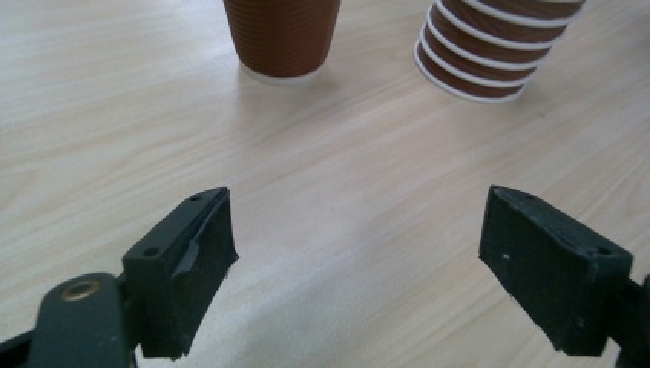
- Quick one: depth of the surface at [281, 207]?
1) 4 inches 2) 24 inches 3) 13 inches 4) 7 inches
- 4) 7 inches
- Can you tell me whether the surface at [483, 180] or the surface at [143, 26] is closer to the camera?
1) the surface at [483, 180] 2) the surface at [143, 26]
- 1) the surface at [483, 180]
- Please report how much more distance separates the camera from the surface at [402, 213] than from the surface at [161, 333].
1) 9 inches 2) 4 inches 3) 44 inches 4) 20 inches
- 2) 4 inches
- Depth reading at the surface at [275, 310]?
1) 9 inches 2) 15 inches 3) 6 inches
- 3) 6 inches
- What depth does the camera see the surface at [91, 80] at?
1) 8 inches 2) 53 inches 3) 29 inches 4) 15 inches
- 1) 8 inches
